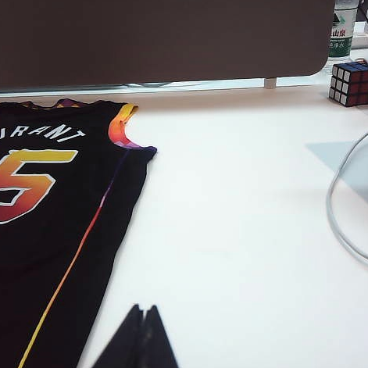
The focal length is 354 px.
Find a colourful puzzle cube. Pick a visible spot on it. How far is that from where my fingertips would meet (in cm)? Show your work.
Where the fingertips would meet: at (147, 319), depth: about 9.6 cm
Colourful puzzle cube: at (353, 83), depth: about 58.5 cm
Forward = object depth - fingertip depth = 58.5 - 9.6 = 48.9 cm
Right of the fingertips: about 29.2 cm
Down from the fingertips: about -19.9 cm
Total distance = sqrt(forward^2 + right^2 + down^2) = sqrt(48.9^2 + 29.2^2 + (-19.9)^2) = 60.3 cm
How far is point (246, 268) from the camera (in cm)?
30.1
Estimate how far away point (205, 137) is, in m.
0.536
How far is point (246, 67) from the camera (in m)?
0.685
